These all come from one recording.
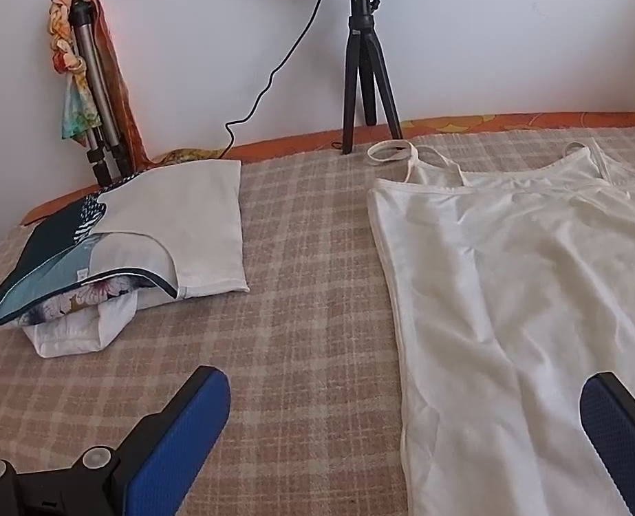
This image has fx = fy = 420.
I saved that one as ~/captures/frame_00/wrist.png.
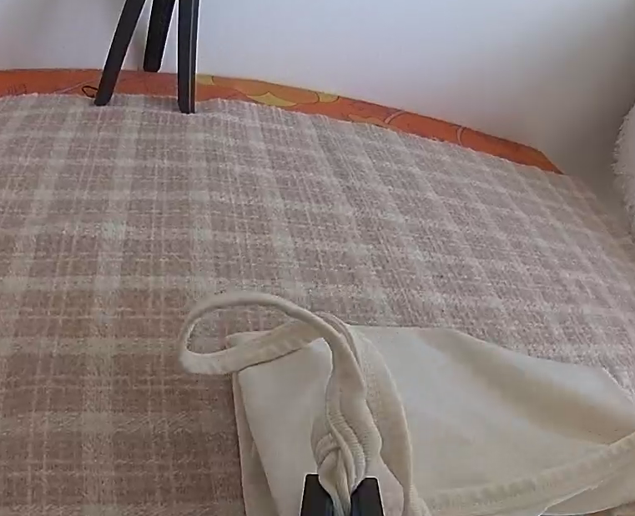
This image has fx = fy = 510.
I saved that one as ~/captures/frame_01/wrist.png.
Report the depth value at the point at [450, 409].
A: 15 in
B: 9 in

B: 9 in

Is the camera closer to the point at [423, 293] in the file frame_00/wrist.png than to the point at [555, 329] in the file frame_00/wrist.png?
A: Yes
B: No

B: No

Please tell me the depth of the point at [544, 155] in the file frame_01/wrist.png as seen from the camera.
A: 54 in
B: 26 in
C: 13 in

B: 26 in

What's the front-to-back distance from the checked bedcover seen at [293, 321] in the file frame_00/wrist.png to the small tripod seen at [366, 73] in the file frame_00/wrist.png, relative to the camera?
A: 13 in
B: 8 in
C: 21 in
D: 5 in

B: 8 in

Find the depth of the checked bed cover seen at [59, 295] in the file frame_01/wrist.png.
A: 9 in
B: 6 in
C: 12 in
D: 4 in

A: 9 in

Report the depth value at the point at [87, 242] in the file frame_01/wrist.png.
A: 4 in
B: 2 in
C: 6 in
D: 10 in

D: 10 in

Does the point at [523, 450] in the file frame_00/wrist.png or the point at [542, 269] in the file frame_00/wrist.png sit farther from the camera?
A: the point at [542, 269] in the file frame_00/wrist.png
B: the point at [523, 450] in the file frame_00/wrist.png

A: the point at [542, 269] in the file frame_00/wrist.png

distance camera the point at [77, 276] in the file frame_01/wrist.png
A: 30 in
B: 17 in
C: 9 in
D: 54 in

C: 9 in

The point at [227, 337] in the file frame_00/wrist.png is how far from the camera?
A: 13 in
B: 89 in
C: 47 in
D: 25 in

A: 13 in

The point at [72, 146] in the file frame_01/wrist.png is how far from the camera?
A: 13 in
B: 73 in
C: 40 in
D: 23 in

A: 13 in

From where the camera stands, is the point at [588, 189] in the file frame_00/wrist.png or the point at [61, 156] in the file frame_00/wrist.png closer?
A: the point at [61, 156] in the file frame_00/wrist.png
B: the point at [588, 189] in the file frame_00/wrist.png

B: the point at [588, 189] in the file frame_00/wrist.png

